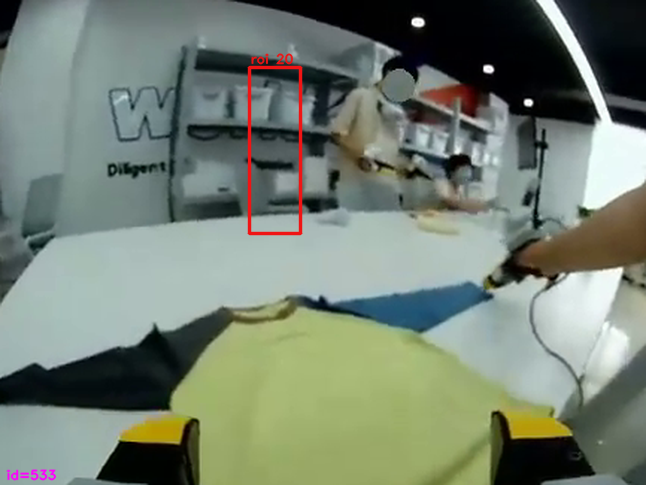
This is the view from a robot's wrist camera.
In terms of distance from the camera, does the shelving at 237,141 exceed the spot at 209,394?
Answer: yes
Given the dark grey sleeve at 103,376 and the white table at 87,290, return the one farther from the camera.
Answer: the white table
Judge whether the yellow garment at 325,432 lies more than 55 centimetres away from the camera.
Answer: no
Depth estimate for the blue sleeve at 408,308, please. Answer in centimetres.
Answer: 53.7 centimetres
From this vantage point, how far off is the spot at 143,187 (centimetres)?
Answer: 234.9 centimetres
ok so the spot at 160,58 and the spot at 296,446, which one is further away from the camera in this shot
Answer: the spot at 160,58
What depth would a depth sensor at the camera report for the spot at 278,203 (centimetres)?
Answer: 250.9 centimetres
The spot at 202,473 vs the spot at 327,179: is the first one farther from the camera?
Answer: no
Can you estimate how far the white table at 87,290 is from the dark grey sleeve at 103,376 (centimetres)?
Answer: 31.2 centimetres
